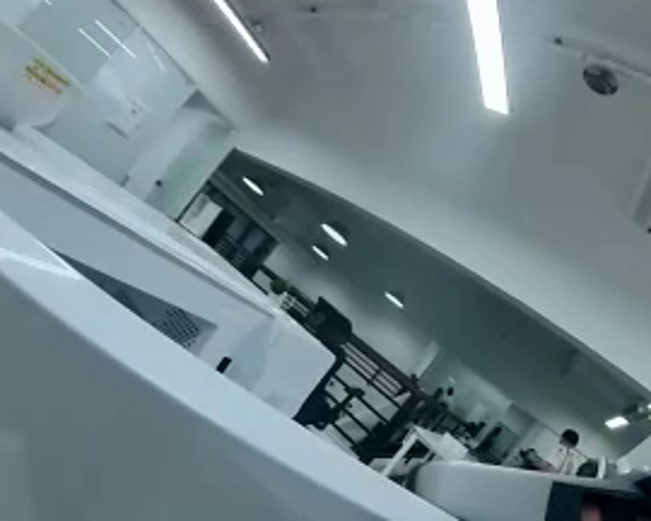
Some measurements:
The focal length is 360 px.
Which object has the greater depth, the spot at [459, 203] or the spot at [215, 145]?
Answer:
The more distant is the spot at [215, 145].
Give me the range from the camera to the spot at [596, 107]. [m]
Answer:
I'd estimate 2.46 metres.
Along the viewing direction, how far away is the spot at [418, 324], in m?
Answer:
It's roughly 4.81 metres from the lens.
